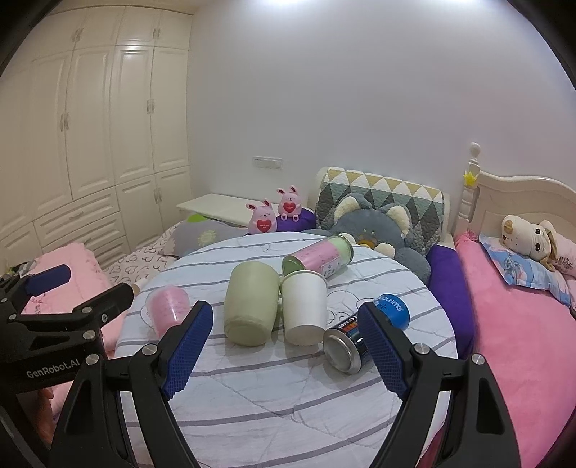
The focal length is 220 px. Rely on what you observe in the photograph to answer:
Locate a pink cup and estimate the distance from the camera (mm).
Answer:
(167, 311), 245 mm

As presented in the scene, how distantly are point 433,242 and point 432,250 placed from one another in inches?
2.40

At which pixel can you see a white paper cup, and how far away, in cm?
(304, 306), 26.7 cm

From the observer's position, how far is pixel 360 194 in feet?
3.292

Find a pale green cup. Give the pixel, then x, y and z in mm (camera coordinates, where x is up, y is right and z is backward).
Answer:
(250, 304), at (-70, -41, -261)

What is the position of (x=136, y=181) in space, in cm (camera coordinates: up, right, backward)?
(53.7, -121.4, -147.8)

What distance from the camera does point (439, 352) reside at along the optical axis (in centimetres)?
23.2

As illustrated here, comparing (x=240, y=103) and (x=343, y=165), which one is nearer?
(x=343, y=165)

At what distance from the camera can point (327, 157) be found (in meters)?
1.201

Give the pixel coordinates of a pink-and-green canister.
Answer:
(319, 259)

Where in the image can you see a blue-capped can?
(360, 333)

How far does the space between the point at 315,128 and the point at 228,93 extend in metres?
0.776

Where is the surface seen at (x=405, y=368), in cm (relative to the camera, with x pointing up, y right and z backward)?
(-4.4, 4.4, -6.2)

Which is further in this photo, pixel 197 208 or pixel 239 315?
pixel 197 208

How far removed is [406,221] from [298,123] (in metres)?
0.844

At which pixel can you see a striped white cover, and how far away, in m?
(288,389), 0.213 m

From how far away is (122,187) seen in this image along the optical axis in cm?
138.0

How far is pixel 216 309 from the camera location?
1.069ft

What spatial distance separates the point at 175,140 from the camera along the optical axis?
1.659 meters

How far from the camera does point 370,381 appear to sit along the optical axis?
21.3cm

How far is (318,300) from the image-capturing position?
277 mm

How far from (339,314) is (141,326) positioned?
308 millimetres
